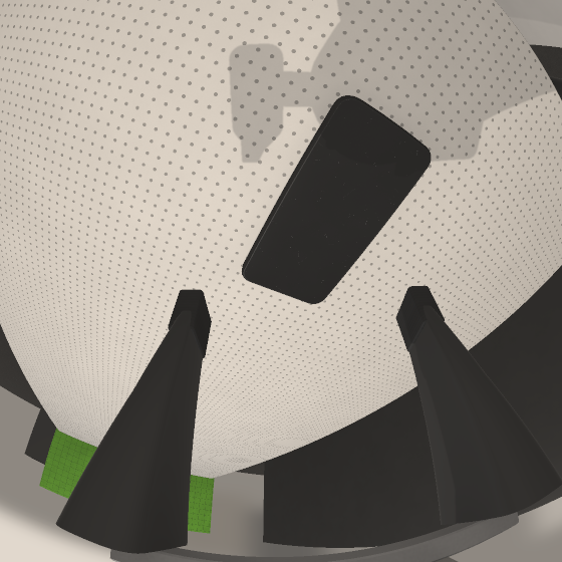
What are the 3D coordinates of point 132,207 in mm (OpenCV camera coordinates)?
(-105, -52, 174)

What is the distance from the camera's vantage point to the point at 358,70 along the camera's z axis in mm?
120

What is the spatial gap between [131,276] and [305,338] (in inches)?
6.72

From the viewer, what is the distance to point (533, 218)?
173 millimetres

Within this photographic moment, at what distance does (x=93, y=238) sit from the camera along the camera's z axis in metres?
0.189

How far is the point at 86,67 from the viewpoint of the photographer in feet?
0.348

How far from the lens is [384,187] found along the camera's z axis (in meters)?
0.159

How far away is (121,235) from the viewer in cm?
18.9

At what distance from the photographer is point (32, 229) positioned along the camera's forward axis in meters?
0.178

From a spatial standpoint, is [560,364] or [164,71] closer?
[164,71]

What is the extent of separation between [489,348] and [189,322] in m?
0.612

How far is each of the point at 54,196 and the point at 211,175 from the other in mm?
134

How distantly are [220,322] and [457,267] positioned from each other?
22.0 cm

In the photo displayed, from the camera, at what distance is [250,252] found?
19.5cm

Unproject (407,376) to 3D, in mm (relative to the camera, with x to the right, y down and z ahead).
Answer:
(168, 127, 329)

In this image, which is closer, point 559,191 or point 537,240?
point 559,191

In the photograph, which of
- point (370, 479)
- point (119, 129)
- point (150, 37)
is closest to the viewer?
point (150, 37)
